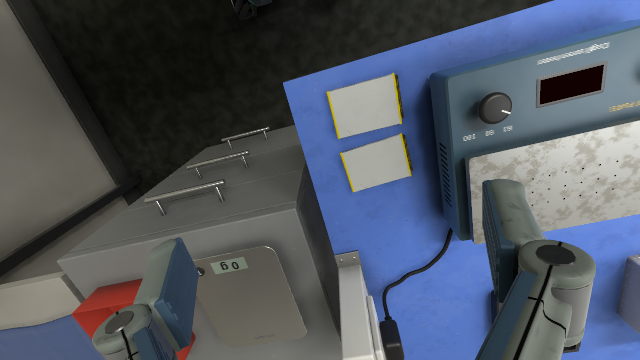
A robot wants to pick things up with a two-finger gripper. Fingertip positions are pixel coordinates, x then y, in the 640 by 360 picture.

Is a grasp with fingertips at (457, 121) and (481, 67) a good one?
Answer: No

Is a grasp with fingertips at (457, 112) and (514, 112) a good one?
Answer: Yes

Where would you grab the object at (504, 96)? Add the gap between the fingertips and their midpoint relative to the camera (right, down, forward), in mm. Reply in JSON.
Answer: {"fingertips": [[474, 131], [501, 79]], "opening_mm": 52, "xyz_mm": [165, -73, 283]}

